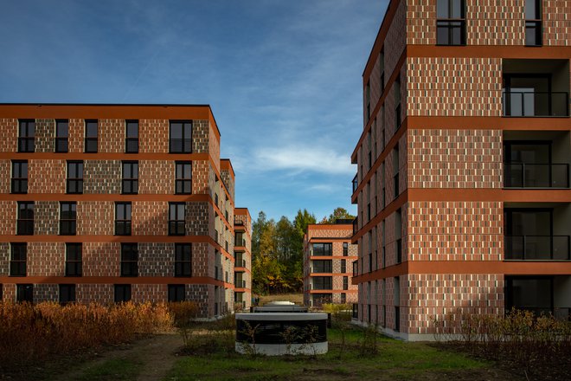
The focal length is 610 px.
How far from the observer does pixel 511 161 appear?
27.3m

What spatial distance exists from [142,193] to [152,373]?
25960mm

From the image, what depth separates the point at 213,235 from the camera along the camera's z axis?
44.0 metres

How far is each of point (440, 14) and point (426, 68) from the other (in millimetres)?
2487

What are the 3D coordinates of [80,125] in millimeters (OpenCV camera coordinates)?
(-13657, -4342, 40219)

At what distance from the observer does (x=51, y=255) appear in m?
39.7

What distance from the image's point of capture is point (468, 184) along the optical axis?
2461 centimetres

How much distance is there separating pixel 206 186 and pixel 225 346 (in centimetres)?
2066

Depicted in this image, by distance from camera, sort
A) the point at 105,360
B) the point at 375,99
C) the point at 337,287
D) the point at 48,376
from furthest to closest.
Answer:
the point at 337,287 → the point at 375,99 → the point at 105,360 → the point at 48,376

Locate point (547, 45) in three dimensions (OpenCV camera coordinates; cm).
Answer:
(1095, -607, 2533)

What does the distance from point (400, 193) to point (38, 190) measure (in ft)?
83.3

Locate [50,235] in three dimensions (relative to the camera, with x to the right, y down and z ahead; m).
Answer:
(-15.47, 2.99, 39.84)

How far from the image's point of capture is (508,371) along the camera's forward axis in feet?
49.3

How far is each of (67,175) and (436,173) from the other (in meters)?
25.9

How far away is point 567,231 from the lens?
1006 inches

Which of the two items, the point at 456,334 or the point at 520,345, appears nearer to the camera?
the point at 520,345

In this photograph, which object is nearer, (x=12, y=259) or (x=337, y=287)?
(x=12, y=259)

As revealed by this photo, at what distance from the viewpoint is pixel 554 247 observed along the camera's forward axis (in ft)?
84.5

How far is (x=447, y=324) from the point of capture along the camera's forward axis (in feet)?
78.1

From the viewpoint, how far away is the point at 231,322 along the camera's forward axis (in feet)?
103

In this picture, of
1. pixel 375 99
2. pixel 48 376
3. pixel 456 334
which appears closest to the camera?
pixel 48 376

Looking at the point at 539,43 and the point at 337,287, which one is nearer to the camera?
the point at 539,43

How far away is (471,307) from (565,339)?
540 centimetres
